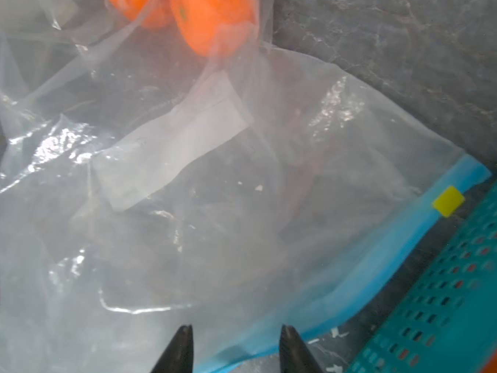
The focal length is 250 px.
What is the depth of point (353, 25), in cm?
21.8
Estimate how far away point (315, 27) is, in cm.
22.0
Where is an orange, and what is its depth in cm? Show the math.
Position in the image: (212, 0)
Edges: (173, 15), (256, 15)
Span in the image = 256 - 173 = 83 px
True span ~ 7.2 cm
Depth = focal length * true span / span in the image = 250 * 7.2 / 83 = 21.7 cm
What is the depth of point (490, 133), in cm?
19.3
